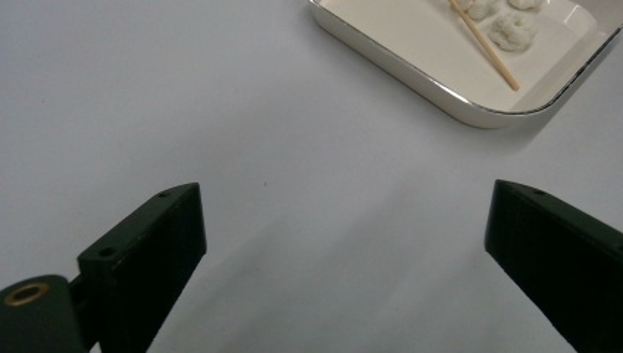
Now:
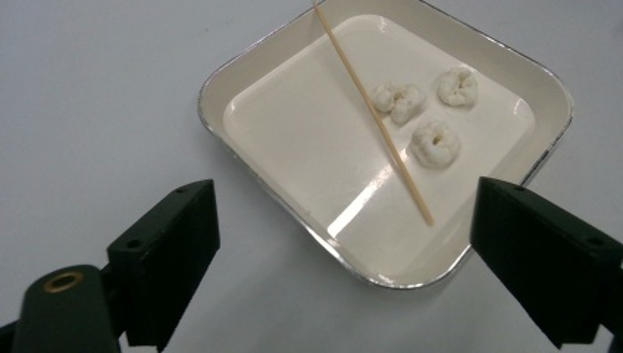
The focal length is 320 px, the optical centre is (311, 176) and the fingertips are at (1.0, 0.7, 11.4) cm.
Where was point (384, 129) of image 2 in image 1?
[465, 23]
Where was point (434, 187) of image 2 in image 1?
[514, 64]
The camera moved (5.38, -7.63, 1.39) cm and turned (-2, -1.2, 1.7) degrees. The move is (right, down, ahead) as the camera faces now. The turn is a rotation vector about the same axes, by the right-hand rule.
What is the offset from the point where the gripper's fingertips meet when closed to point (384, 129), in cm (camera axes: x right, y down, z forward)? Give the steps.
Same point in image 1: (465, 23)
Lens distortion: small
Without the rotation = (465, 23) rotated by (2, 1.2, -1.7) degrees = (471, 3)
Parallax in y = 3 - 129 = -126 px
Pixels from centre = 3 - 176 = -173 px
Depth = (focal length × move down - pixels from centre × move ahead) / parallax = (320 × (-7.63) - (-173) × 1.39) / (-126) = (-2441.6 - (-240.47)) / (-126) = -2201.13 / (-126) = 17.5 cm
Right of the camera = (x - centre x) × depth / focal length = (384 - 311) × 17.5 / 320 = 4.0 cm
Down from the camera = (y - centre y) × depth / focal length = (129 - 176) × 17.5 / 320 = -2.6 cm
From the fingertips = (right, down, depth) - fingertips = (4.0, -2.6, 17.5) - (1.0, 0.7, 11.4) = (3.0, -3.3, 6.1) cm
Would the fingertips close on that exact spot? no
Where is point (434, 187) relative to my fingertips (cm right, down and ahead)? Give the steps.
Same point in image 1: (514, 64)
Lens distortion: small
Without the rotation = (514, 64) rotated by (2, 1.2, -1.7) degrees = (523, 43)
Parallax in y = 43 - 187 = -144 px
Pixels from centre = 43 - 176 = -133 px
Depth = (focal length × move down - pixels from centre × move ahead) / parallax = (320 × (-7.63) - (-133) × 1.39) / (-144) = (-2441.6 - (-184.87)) / (-144) = -2256.73 / (-144) = 15.7 cm
Right of the camera = (x - centre x) × depth / focal length = (434 - 311) × 15.7 / 320 = 6.0 cm
Down from the camera = (y - centre y) × depth / focal length = (187 - 176) × 15.7 / 320 = 0.5 cm
From the fingertips = (right, down, depth) - fingertips = (6.0, 0.5, 15.7) - (1.0, 0.7, 11.4) = (5.0, -0.2, 4.3) cm
Would the fingertips close on that exact spot? no
